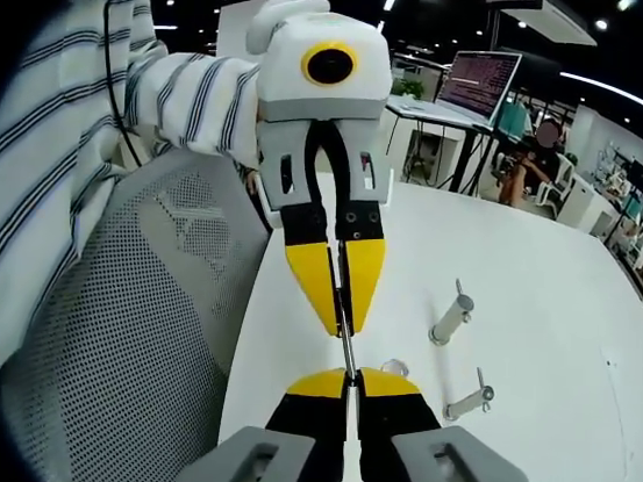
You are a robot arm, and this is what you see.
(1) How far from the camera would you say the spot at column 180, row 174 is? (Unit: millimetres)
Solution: 225 millimetres
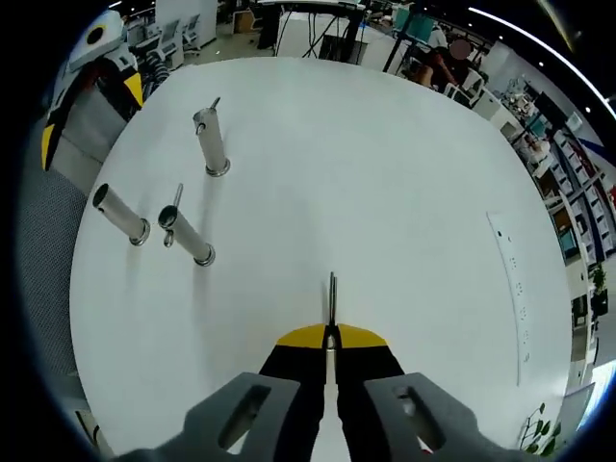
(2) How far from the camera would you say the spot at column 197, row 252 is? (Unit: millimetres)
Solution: 125 millimetres
